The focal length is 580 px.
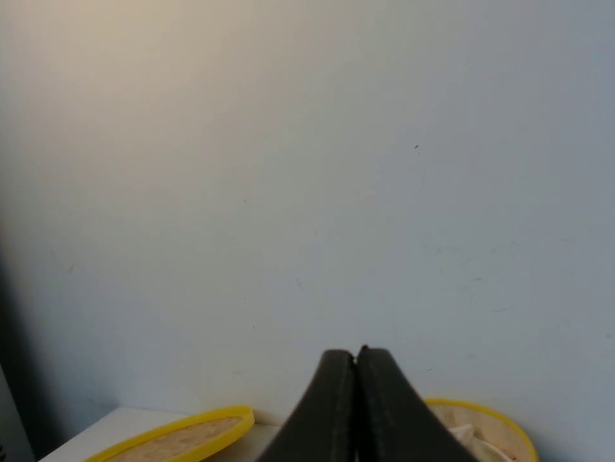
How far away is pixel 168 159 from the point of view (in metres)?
0.802

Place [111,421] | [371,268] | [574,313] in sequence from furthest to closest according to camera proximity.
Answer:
1. [111,421]
2. [371,268]
3. [574,313]

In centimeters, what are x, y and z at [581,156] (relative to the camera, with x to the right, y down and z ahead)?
(25.9, -7.0, 54.1)

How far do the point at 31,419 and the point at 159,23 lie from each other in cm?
92.5

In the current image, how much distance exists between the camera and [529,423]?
676mm

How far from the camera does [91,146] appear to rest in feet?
2.845

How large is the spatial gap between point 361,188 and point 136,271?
0.426 metres

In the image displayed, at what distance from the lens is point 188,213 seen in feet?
2.689

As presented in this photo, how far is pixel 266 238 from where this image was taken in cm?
76.6

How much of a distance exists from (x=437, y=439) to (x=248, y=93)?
2.151 ft

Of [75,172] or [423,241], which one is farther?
[75,172]

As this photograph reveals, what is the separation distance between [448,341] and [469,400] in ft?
0.278

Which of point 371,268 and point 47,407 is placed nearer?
point 371,268

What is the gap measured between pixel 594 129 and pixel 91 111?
654 mm

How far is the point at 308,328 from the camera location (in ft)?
2.596

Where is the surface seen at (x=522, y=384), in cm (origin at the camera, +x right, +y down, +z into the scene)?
(24.9, 17.7, 66.1)

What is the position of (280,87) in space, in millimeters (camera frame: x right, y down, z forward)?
(-31, -165, 676)

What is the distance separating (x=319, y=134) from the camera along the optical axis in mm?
672

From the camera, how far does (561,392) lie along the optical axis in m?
0.640

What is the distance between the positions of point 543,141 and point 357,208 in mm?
221

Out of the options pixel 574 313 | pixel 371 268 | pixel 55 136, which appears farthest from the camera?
pixel 55 136

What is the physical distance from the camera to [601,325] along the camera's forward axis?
590 millimetres
